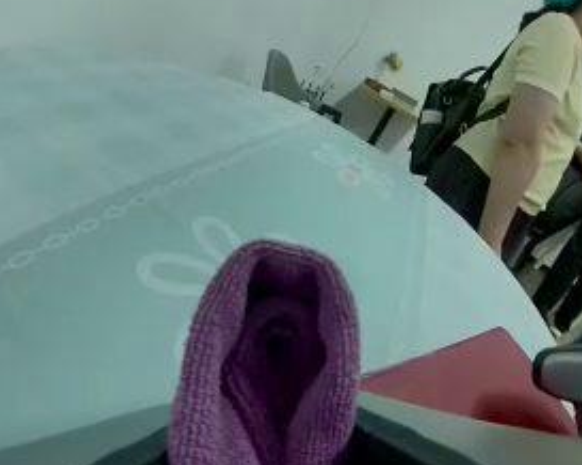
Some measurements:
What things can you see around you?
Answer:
I can see a purple towel, a flower-patterned tablecloth, a flat red item, a person with a black bag, a grey chair and a small table in the background.
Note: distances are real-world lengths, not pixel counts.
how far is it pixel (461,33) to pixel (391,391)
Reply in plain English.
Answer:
Roughly 295.1cm in a straight line.
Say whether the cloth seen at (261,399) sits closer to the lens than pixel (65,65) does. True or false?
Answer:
True.
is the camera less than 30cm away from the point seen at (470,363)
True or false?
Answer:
True.
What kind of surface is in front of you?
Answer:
A table with a patterned tablecloth
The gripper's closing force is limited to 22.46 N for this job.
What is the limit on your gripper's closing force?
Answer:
22.46 N
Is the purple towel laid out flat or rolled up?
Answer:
Rolled or folded up
